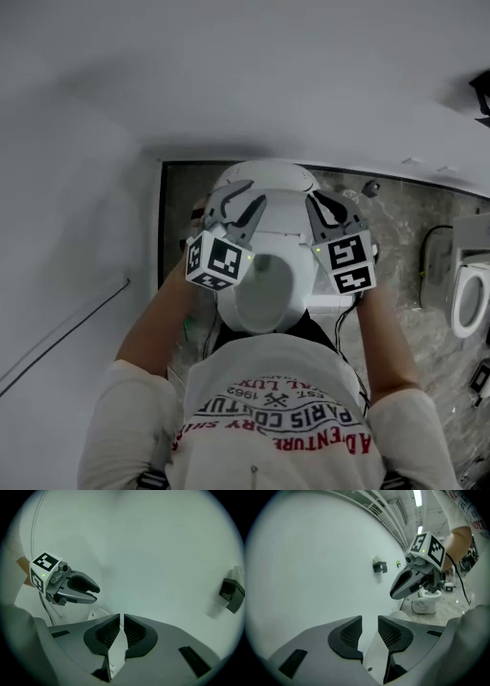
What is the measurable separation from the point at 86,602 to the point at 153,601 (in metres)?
0.41

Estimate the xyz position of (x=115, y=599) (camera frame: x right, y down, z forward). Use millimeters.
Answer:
(-86, 154, 666)

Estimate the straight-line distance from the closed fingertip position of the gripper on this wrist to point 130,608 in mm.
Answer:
473

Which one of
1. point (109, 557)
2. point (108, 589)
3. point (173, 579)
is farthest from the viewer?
point (108, 589)

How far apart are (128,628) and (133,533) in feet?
1.93

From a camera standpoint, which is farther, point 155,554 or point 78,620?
point 78,620

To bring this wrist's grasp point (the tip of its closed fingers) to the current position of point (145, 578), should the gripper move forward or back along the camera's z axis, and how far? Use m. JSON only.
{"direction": "forward", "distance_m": 0.292}

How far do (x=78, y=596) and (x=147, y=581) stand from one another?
39.8 cm

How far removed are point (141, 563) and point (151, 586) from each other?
179 millimetres

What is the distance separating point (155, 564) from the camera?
1.083ft

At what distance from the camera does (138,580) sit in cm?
43.7

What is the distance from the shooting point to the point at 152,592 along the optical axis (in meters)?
0.38

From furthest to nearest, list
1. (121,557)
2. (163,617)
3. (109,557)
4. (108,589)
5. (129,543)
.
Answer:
(108,589) > (109,557) > (121,557) > (129,543) > (163,617)

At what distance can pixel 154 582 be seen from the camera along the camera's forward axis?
361mm

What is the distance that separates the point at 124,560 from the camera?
48.3 cm

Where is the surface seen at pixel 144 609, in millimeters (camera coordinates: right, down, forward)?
(180, 187, 443)

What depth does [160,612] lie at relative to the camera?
357 mm

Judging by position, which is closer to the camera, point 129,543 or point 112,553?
point 129,543

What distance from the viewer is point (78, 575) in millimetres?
147

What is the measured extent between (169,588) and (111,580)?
540 mm

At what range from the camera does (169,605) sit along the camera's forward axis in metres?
0.31

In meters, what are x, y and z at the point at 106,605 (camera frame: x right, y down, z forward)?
(-0.242, 0.289, 0.826)

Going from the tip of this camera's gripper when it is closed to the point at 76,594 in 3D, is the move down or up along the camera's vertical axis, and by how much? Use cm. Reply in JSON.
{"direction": "up", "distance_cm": 3.4}

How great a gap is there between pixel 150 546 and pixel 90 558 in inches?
22.11

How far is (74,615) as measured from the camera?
56.3cm

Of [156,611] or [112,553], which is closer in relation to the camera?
[156,611]

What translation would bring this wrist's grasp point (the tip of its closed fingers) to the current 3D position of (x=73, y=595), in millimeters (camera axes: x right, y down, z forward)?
(-108, -32, 5)
